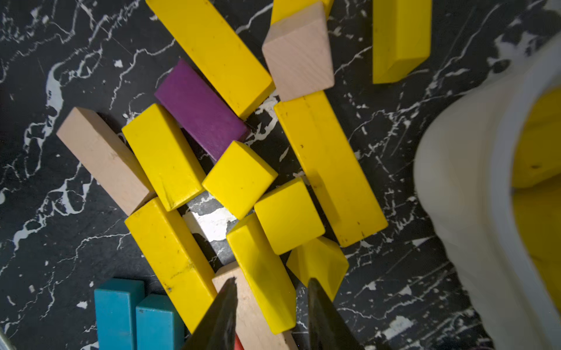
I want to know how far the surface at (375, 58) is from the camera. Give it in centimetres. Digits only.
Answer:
11.6
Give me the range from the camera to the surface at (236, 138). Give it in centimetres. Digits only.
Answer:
12.0
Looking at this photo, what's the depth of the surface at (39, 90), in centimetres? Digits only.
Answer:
14.9
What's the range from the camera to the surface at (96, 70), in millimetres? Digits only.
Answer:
142
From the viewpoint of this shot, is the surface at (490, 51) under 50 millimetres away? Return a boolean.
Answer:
false
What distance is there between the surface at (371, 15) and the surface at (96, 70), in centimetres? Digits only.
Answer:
19.0
